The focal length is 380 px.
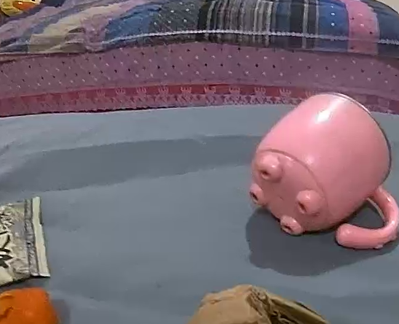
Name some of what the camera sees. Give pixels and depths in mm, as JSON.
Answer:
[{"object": "pink piggy bank", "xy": [321, 166], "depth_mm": 205}, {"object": "bed", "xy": [182, 43], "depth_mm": 1114}]

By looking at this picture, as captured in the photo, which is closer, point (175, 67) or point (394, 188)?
point (394, 188)

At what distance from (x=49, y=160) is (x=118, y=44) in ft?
3.081

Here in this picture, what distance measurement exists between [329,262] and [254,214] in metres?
0.064

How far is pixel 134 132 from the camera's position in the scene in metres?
0.340

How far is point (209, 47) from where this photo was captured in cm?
110.0

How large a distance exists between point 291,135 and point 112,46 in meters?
1.072

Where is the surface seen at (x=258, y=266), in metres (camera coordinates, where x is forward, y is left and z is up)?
(0.209, -0.034, -0.059)

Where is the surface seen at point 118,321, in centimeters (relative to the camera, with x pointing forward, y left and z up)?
(18.2, 4.3, -8.2)

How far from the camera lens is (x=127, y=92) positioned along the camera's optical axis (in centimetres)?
123.4

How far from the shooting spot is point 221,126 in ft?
1.115

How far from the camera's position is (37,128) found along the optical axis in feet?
1.326

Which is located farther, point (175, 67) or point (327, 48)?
point (175, 67)

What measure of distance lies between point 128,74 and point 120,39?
121 millimetres

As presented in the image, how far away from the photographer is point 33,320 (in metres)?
0.163

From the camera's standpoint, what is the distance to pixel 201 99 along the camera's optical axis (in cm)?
118.1

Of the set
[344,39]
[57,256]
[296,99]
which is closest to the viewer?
[57,256]

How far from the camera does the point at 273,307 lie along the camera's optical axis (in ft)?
0.397
